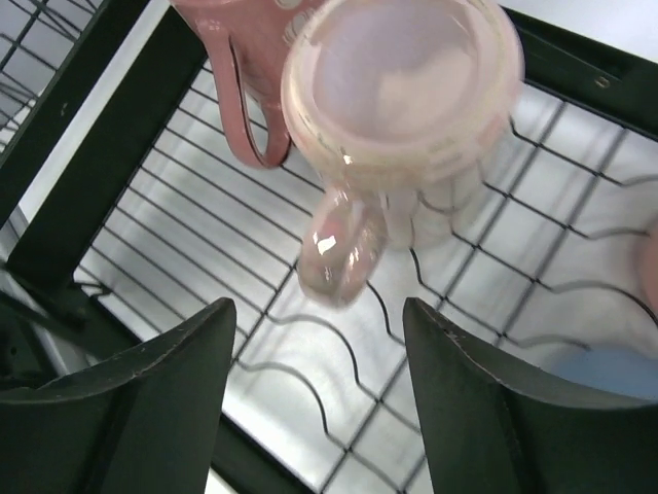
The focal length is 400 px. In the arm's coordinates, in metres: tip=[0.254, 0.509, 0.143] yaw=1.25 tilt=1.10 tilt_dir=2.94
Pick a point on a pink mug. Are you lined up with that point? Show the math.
Pink mug: pixel (248, 36)
Spot straight below the gripper: (330, 308)
Offset right in the picture ~ -0.034 m
Offset up in the picture ~ 0.122 m
Picture right, in the arm's axes = (cos(yaw), sin(yaw)) = (cos(1.25), sin(1.25)) = (0.315, 0.949)
Picture up, in the arm's axes = (-sin(yaw), cos(yaw)) = (-0.949, 0.315)
Move = offset right * picture right + offset up * picture up = -0.034 * (0.315, 0.949) + 0.122 * (-0.949, 0.315) = (-0.126, 0.006) m
New position = tip + move = (0.254, 0.509) + (-0.126, 0.006) = (0.128, 0.515) m
Distance to move = sqrt((-0.126)**2 + 0.006**2) = 0.126 m
Lined up (within 0.02 m)? 0.126 >= 0.02, so no
